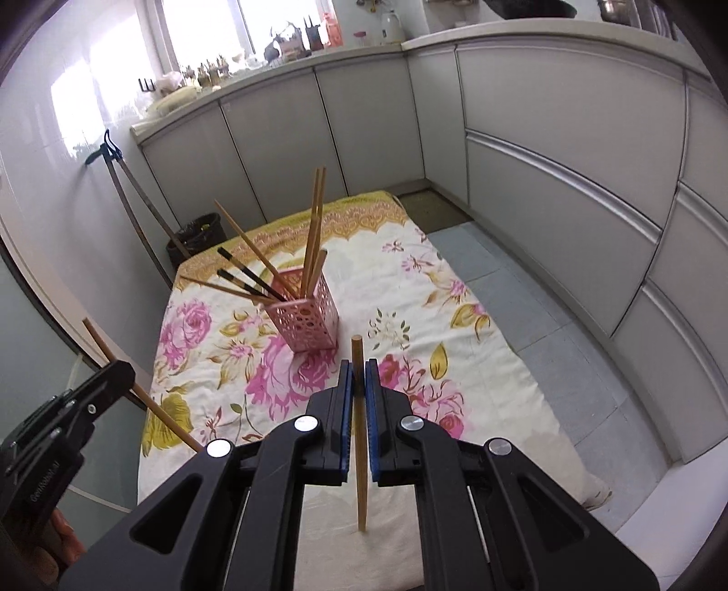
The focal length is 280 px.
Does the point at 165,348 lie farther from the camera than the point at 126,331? no
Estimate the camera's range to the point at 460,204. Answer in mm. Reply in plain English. Looking through the camera, the point at 460,204 is about 1137 mm away.
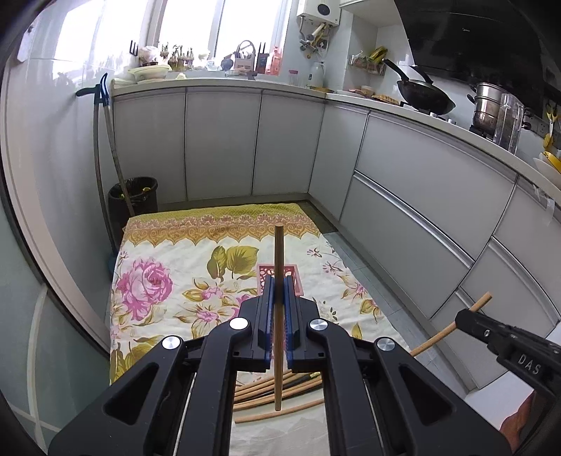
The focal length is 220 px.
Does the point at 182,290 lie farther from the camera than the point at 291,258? no
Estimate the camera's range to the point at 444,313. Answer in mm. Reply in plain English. Looking through the camera, the point at 444,313 is about 607 mm away.
